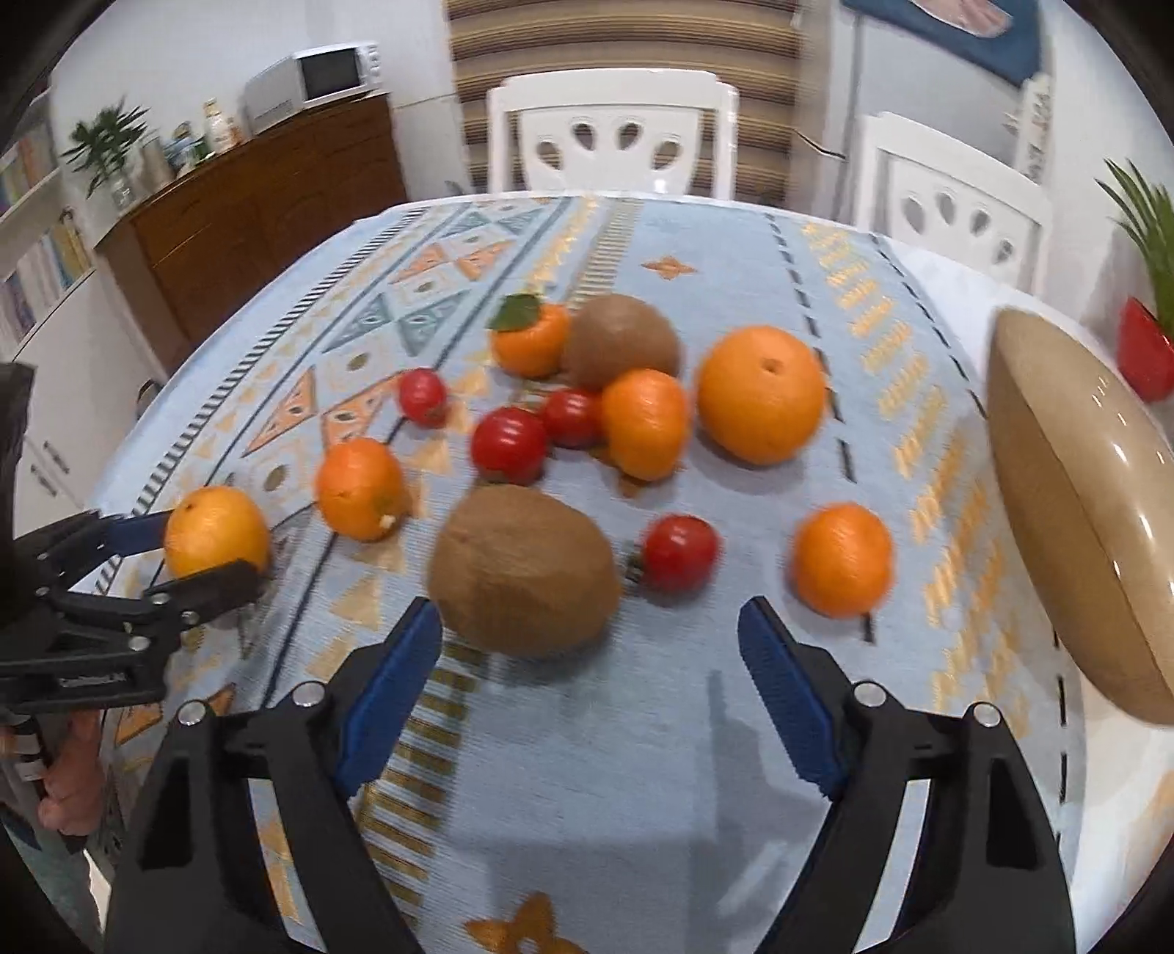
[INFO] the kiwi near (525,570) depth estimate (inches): 4.8
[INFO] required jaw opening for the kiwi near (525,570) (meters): 0.058
